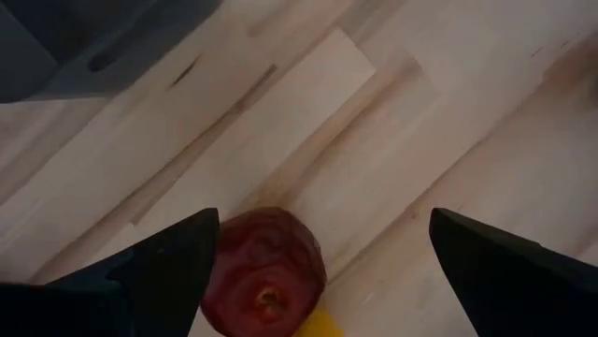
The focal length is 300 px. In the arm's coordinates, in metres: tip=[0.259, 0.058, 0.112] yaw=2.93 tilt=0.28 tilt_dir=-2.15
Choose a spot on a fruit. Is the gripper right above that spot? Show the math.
Fruit: at (266, 285)
Spot straight below the gripper: (299, 184)
Offset right in the picture ≈ -0.024 m
Offset up in the picture ≈ -0.041 m
Picture right, in the arm's axes = (cos(yaw), sin(yaw)) = (cos(2.93), sin(2.93)) = (-0.978, 0.210)
Picture up, in the arm's axes = (-sin(yaw), cos(yaw)) = (-0.210, -0.978)
Move = offset right × picture right + offset up × picture up = -0.024 × (-0.978, 0.210) + (-0.041) × (-0.210, -0.978) = (0.032, 0.035) m
Target = tip + move = (0.259, 0.058) + (0.032, 0.035) = (0.291, 0.093) m
Distance to move = √(0.032² + 0.035²) = 0.047 m
Lined up (within 0.02 m)? 0.047 ≥ 0.02, so no
